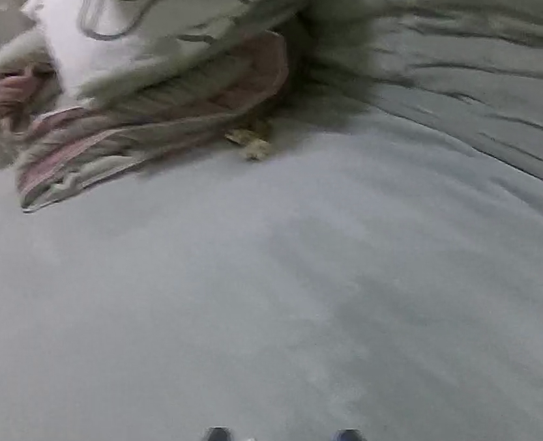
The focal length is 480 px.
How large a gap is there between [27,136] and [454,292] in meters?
0.669

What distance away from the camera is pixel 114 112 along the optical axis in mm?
673

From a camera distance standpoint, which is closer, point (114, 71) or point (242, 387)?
point (242, 387)

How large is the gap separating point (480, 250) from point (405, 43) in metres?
0.300

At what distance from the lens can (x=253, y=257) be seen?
342mm

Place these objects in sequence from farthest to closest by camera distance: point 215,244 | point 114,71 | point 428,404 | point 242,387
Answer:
point 114,71 > point 215,244 > point 242,387 > point 428,404

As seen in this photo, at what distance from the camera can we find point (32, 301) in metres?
0.393

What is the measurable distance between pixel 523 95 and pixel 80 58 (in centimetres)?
49.7

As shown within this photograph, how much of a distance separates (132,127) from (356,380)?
22.24 inches

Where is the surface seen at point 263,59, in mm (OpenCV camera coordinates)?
(-12, -232, 670)

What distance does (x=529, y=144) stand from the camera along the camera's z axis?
1.072ft

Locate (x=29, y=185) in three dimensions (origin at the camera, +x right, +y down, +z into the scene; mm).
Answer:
(-368, -68, 686)

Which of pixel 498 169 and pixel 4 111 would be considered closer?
pixel 498 169

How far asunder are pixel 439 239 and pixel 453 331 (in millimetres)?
84

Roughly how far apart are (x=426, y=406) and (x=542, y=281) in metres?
0.101

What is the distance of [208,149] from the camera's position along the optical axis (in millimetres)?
654

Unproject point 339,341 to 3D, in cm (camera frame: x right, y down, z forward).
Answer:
(3.5, 6.2, 24.2)

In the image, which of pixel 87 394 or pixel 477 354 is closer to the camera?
pixel 477 354

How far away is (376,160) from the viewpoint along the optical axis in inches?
16.98

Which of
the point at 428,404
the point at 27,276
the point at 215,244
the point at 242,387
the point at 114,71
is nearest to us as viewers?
the point at 428,404

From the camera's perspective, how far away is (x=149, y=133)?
2.230 feet

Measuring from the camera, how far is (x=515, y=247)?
262 millimetres

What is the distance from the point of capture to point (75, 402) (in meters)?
0.251
